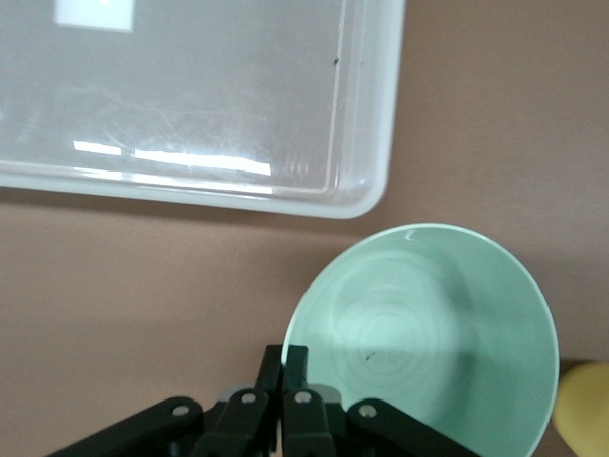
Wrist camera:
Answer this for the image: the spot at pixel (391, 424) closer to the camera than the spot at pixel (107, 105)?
yes
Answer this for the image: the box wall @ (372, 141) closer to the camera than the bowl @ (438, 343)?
yes
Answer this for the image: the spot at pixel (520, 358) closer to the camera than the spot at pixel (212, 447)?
no
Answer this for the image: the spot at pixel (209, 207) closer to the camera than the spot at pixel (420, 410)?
no
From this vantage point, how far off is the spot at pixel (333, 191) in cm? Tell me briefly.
It's roughly 23.4 cm from the lens.
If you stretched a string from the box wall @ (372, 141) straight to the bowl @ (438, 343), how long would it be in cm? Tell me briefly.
I'd say 11.3 cm.
